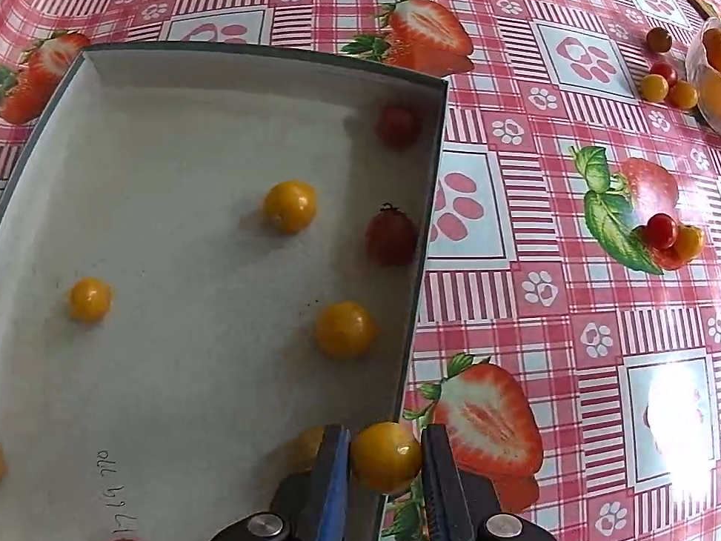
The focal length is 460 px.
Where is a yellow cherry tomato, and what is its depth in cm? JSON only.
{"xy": [387, 456], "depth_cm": 11.6}
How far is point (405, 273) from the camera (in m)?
0.208
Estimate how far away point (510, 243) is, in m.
0.228
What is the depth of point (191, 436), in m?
0.184
